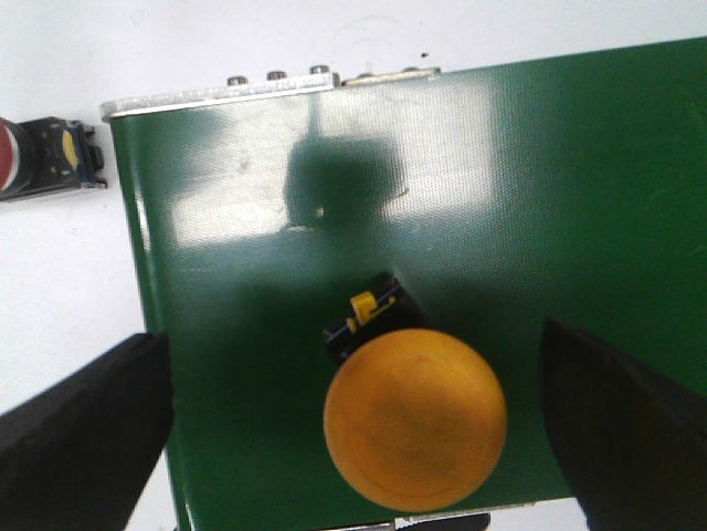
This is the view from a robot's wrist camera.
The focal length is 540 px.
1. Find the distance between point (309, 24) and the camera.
The camera is 244 millimeters from point (309, 24).
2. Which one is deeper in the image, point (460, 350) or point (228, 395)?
Point (228, 395) is more distant.
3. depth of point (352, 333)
About 181 millimeters from the camera.
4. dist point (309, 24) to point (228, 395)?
It comes to 162 millimeters.
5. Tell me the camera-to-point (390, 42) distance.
I'd estimate 244 millimeters.
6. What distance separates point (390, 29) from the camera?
Roughly 243 millimeters from the viewpoint.
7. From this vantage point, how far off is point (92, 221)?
It's about 252 millimeters away.
